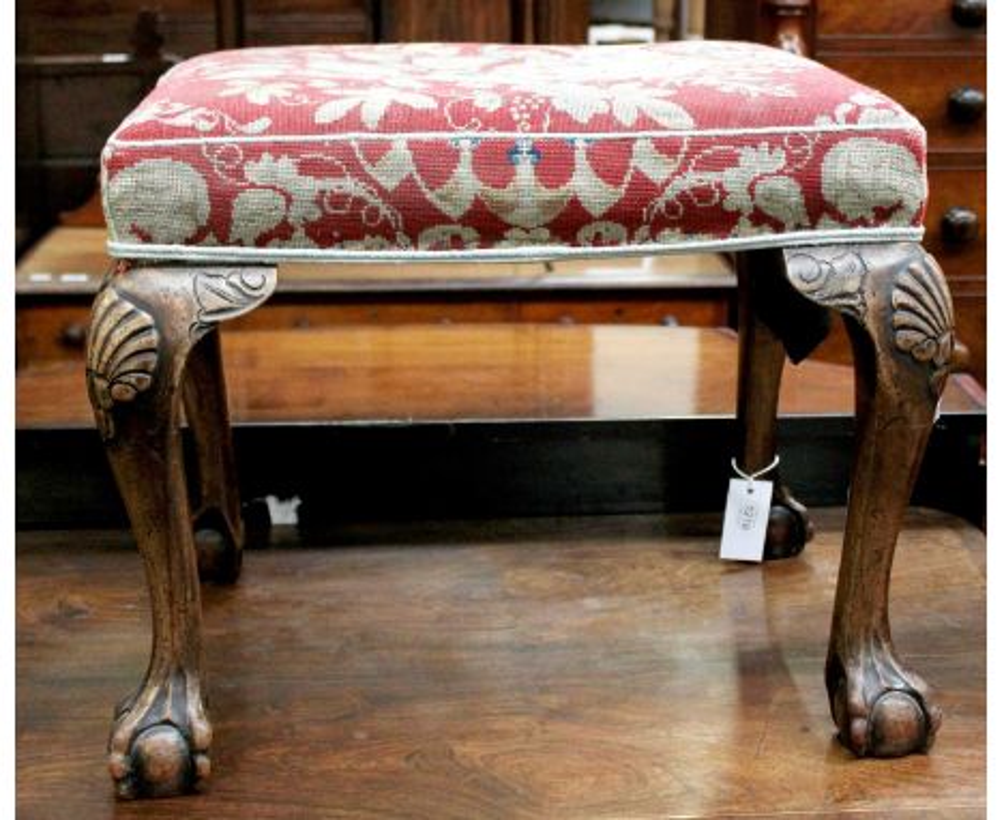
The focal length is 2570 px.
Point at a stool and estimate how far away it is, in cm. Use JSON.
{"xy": [513, 198], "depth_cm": 165.2}
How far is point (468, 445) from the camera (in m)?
2.209
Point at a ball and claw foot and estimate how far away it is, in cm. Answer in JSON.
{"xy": [159, 748], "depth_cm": 169.6}
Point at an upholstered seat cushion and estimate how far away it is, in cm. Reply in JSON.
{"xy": [509, 153], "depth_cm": 164.7}
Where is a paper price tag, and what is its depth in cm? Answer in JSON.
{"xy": [745, 520], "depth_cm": 203.8}
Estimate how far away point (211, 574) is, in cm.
205.6
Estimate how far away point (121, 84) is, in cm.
292.2
